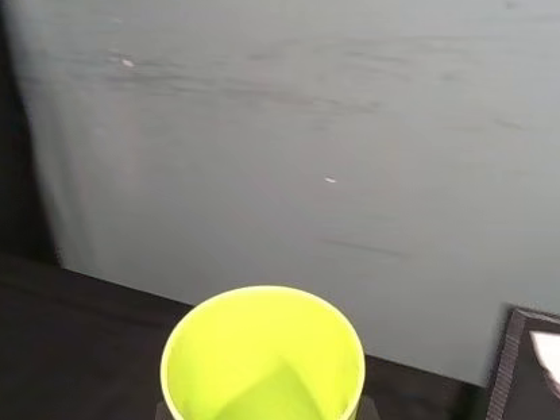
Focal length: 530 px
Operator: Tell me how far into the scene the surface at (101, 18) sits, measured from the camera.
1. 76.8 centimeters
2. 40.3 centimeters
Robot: 1
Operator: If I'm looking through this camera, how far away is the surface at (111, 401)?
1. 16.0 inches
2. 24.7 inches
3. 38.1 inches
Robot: 1
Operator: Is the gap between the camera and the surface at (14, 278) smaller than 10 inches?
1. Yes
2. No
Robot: 2
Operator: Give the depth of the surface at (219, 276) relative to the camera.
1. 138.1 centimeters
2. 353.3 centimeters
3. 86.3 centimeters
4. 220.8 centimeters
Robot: 3
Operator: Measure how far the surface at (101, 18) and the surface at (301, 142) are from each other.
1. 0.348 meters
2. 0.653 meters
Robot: 1
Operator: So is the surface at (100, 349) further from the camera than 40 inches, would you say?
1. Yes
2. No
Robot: 2
